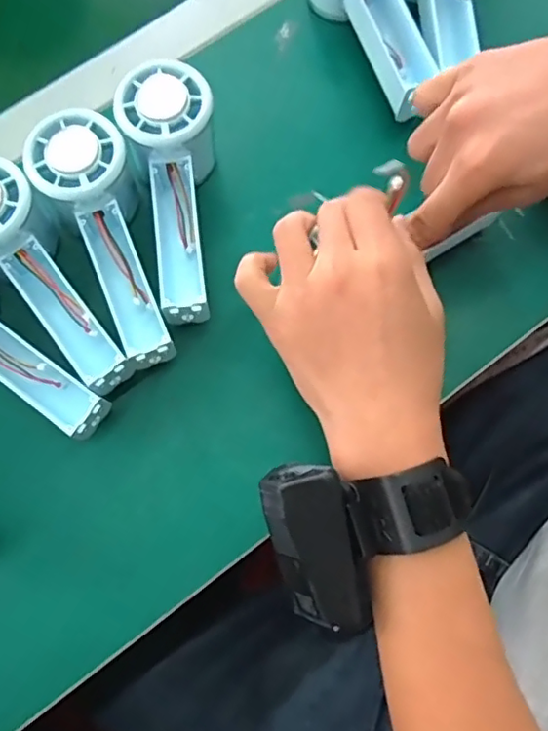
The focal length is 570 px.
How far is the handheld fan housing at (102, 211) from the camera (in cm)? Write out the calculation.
Edge pixels: (45, 118), (175, 355)
Actual size ≈ 16.4 cm
Size in pixels = √((175 − 45)² + (355 − 118)²) = 270 px
Depth = focal length × actual size / size in pixels = 570 × 16.4 / 270 = 34.6 cm
